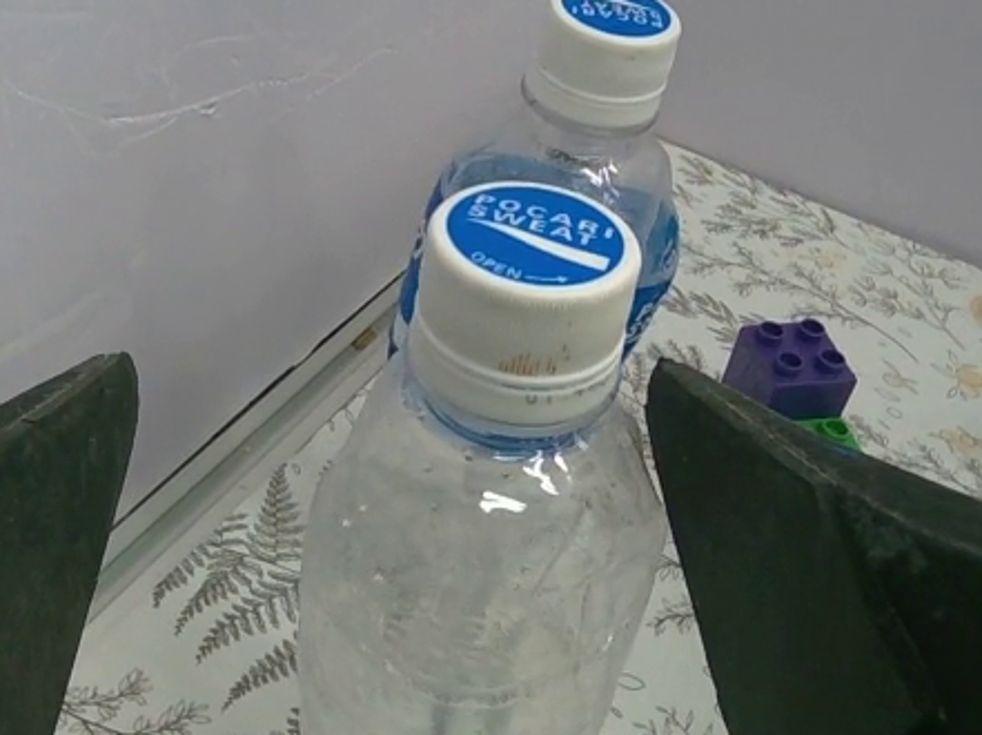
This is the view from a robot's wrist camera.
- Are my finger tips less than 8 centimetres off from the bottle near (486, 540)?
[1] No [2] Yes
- [2]
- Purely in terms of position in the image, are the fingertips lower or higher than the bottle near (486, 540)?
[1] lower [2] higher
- [2]
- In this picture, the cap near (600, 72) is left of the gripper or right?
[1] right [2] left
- [1]
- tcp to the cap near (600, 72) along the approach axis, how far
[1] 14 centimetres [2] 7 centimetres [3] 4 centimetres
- [2]
